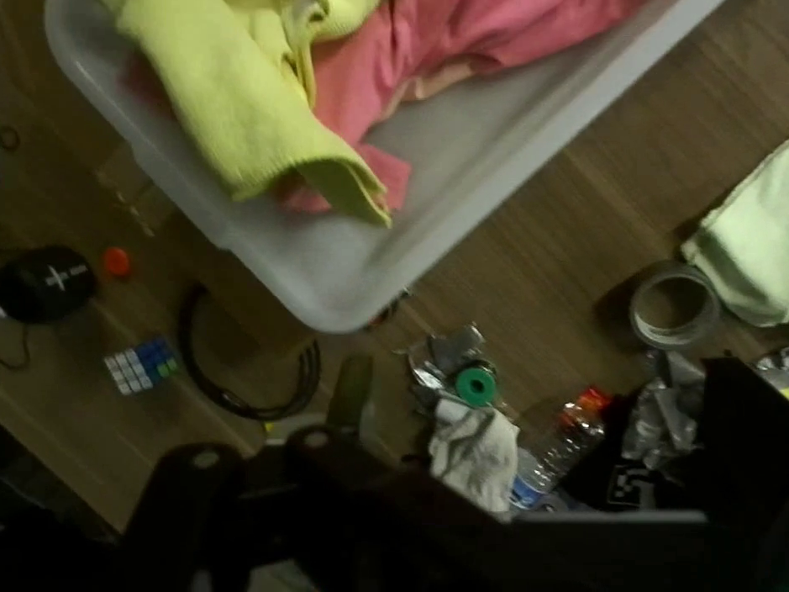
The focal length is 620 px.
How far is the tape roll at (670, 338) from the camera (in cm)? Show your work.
True size ≈ 9.6 cm
Edge pixels: (650, 269), (693, 343)
Apparent size = √((693 - 650)² + (343 - 269)²) = 86 px
Distance = focal length × true size / apparent size = 620 × 9.6 / 86 = 69.2 cm
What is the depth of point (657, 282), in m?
0.644
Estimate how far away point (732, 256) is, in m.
0.619
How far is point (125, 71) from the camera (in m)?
0.379
